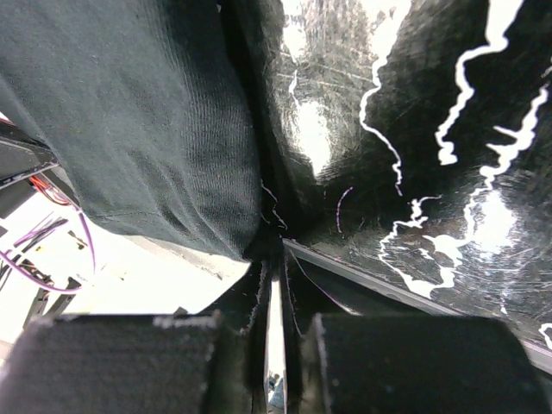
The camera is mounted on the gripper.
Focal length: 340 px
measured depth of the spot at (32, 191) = 16 inches
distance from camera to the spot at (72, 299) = 50 inches
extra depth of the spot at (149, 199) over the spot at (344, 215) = 3 inches
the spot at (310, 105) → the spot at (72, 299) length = 58 inches
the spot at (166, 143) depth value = 5 inches
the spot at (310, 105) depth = 3 inches
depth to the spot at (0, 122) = 10 inches
